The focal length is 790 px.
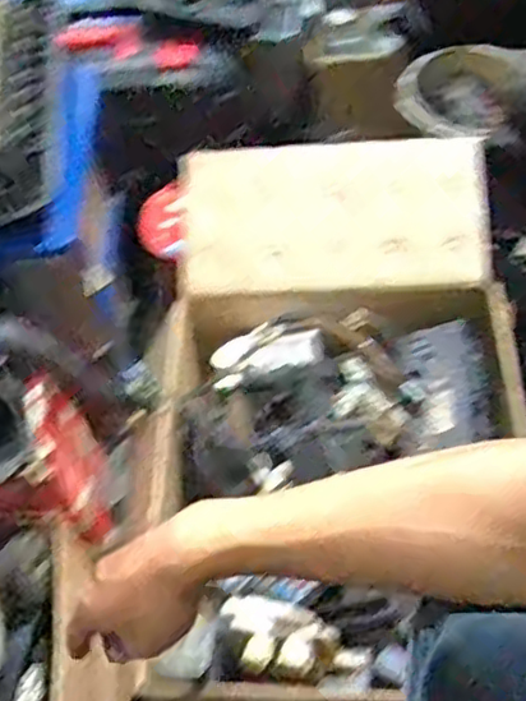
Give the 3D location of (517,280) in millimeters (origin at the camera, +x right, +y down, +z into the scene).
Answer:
(273, -75, 834)

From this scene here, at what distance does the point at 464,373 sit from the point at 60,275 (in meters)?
0.395

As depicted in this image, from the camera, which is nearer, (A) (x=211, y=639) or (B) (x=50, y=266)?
(A) (x=211, y=639)

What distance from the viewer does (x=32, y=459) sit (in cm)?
65.0

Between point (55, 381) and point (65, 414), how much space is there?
0.087 m

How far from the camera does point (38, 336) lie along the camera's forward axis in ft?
2.313

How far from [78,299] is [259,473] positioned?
0.228 metres

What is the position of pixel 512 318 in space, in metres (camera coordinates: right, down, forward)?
(0.260, -0.033, 0.811)

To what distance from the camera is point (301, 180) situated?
2.748 feet

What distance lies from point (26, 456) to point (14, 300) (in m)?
0.139

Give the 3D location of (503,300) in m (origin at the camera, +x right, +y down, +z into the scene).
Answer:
(0.249, -0.052, 0.805)

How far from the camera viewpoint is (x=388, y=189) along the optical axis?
0.823 metres

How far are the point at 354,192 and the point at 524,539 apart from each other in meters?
0.556

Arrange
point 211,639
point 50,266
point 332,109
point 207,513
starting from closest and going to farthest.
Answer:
point 207,513, point 211,639, point 50,266, point 332,109

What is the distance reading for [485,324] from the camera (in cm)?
80.1

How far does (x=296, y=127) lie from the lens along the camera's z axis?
45.36 inches

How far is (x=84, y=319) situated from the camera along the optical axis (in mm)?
728

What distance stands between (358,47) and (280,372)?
53.6 cm

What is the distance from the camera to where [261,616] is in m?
0.616

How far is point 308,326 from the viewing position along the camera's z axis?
0.813 metres

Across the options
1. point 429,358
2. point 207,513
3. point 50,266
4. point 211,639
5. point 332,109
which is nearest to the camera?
point 207,513

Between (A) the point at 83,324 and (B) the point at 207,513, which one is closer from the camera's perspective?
(B) the point at 207,513

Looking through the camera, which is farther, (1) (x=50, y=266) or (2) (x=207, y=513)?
(1) (x=50, y=266)
